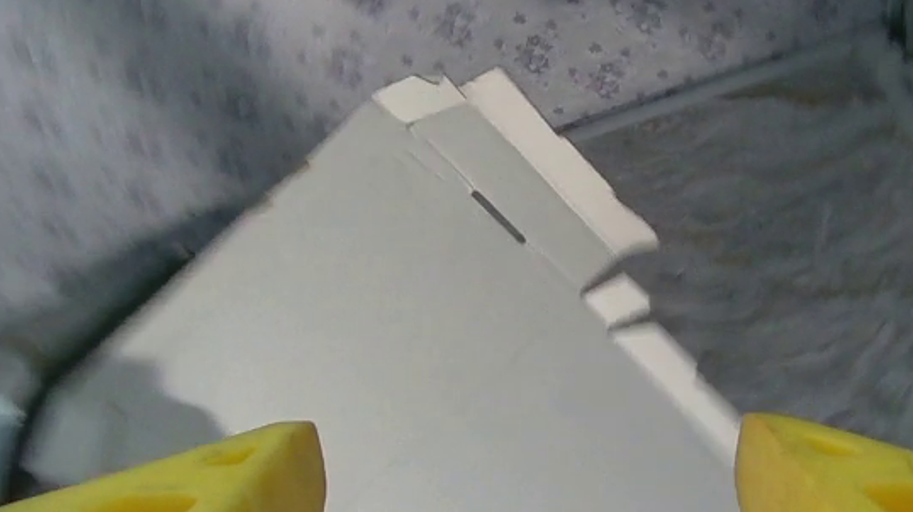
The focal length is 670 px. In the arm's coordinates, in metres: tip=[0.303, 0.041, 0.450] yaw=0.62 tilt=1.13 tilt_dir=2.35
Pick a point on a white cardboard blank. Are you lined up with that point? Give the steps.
White cardboard blank: at (515, 463)
Spot straight below the gripper: below the picture
Error right in the picture: about -0.097 m
Error up in the picture: about 0.081 m
Picture right, in the arm's axes = (cos(yaw), sin(yaw)) = (cos(0.62), sin(0.62)) = (0.814, 0.581)
Picture up, in the arm's axes = (-sin(yaw), cos(yaw)) = (-0.581, 0.814)
Move = error right * picture right + error up * picture up = -0.097 * (0.814, 0.581) + 0.081 * (-0.581, 0.814) = (-0.126, 0.010) m
Goal = tip + move = (0.303, 0.041) + (-0.126, 0.010) = (0.177, 0.051) m
Distance to move = sqrt((-0.126)^2 + 0.010^2) = 0.126 m
Lined up (within 0.02 m)? 0.126 >= 0.02, so no
